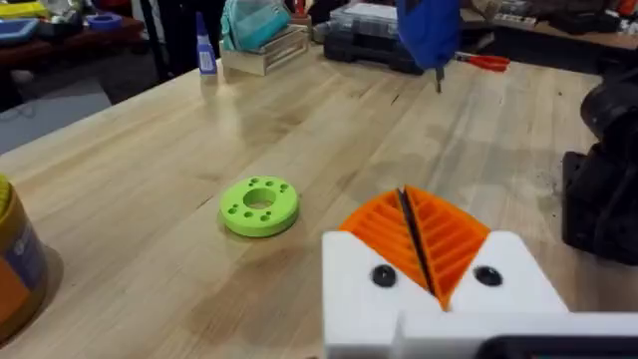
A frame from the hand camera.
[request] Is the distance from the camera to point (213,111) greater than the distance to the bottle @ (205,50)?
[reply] no
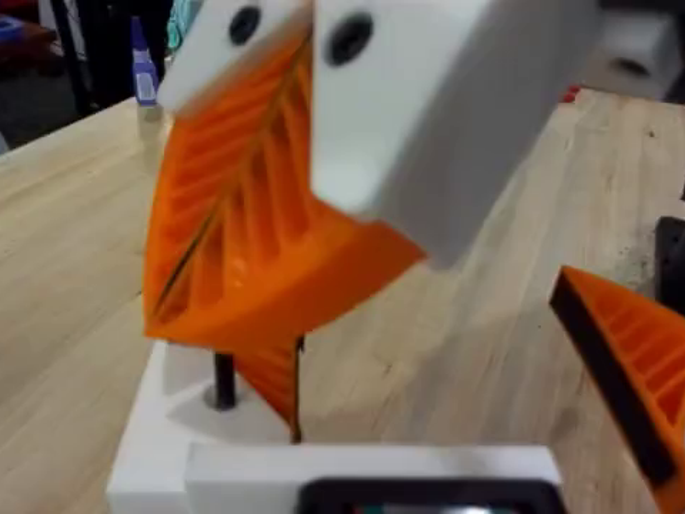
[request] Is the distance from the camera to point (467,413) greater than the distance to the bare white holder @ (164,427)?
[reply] yes
